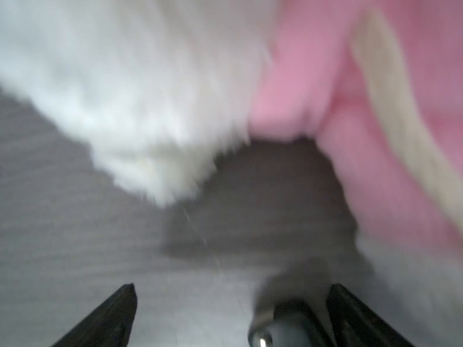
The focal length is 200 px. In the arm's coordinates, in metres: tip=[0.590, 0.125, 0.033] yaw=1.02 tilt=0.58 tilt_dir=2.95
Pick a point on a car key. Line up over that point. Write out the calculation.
Car key: at (288, 324)
Going straight down, the gripper lands at: (246, 280)
Gap right in the picture ≈ 0.022 m
Gap up in the picture ≈ -0.011 m
Picture right, in the arm's axes = (cos(yaw), sin(yaw)) = (cos(1.02), sin(1.02)) = (0.523, 0.852)
Picture up, in the arm's axes = (-sin(yaw), cos(yaw)) = (-0.852, 0.523)
Move = gap right × picture right + gap up × picture up = 0.022 × (0.523, 0.852) + (-0.011) × (-0.852, 0.523) = (0.021, 0.013) m
New position = tip + move = (0.590, 0.125) + (0.021, 0.013) = (0.611, 0.138) m
Length of the move = √(0.021² + 0.013²) = 0.025 m
Lined up before the move (within 0.02 m)? 0.025 ≥ 0.02, so no
